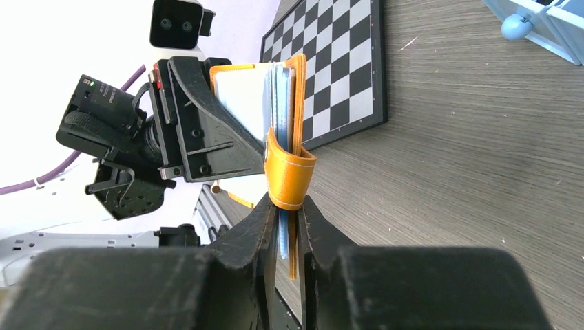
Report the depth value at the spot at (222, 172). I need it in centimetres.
22.4 centimetres.

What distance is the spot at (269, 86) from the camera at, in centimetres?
13.0 centimetres.

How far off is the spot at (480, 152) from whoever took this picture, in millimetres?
254 millimetres.

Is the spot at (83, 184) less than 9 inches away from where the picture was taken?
No.

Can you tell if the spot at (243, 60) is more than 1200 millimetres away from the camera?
No.

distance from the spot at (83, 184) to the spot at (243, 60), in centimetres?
52.2 centimetres.

